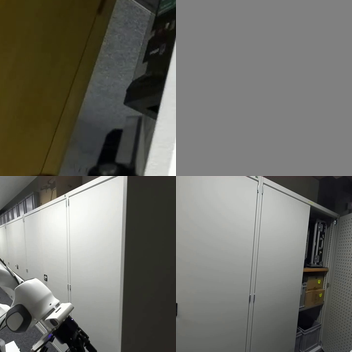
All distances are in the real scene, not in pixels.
Q: distance pixel <17, 76> and pixel <77, 6>
A: ~0.40 m
Q: Looking at this photo, would you say pixel <17, 76> is nearer to the camera than pixel <105, 26>? True or false?
A: True
Q: Estimate the camera's range to pixel <18, 91>.
A: ~1.44 m
Q: How far into the scene is pixel <34, 44>, counting from the camera?
A: ~1.50 m
Q: Say how far pixel <51, 59> is from pixel <34, 44>.
A: ~0.08 m
Q: Can you tell how far pixel <77, 6> is from the camera?
A: ~1.62 m
Q: Compute the depth of pixel <15, 59> in camera coordinates.
A: ~1.45 m
